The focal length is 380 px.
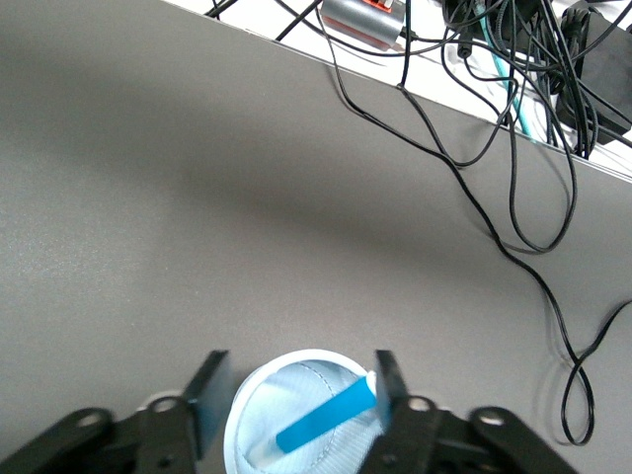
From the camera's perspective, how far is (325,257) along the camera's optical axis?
333 mm

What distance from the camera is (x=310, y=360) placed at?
0.724ft

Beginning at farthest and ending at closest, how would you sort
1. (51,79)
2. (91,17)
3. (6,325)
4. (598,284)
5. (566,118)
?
(566,118) > (598,284) > (91,17) > (51,79) > (6,325)

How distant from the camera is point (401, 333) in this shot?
0.33 m

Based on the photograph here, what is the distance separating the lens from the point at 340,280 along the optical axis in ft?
1.08

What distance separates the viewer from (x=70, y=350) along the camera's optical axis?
262mm

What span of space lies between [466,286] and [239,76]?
0.978ft

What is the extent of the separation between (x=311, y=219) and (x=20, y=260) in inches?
8.73

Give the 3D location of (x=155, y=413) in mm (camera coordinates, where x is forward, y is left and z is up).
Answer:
(110, 47, -51)

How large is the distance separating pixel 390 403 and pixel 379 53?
0.41m

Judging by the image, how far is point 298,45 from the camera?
40.8cm

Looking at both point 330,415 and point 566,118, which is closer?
point 330,415

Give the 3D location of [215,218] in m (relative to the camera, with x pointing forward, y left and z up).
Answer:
(0.319, 0.086, 0.017)

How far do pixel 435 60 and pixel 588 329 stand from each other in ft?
1.10

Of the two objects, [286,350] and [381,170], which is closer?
[286,350]

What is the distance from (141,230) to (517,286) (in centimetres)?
35.0

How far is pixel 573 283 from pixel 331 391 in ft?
0.97

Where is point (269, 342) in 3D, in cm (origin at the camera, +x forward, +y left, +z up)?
(29.9, 3.9, -8.1)

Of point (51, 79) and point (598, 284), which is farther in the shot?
point (598, 284)

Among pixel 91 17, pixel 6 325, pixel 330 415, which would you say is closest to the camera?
pixel 330 415

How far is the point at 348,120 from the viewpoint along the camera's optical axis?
38.7 centimetres

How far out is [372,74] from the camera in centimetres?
42.1

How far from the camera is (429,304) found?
0.34 metres
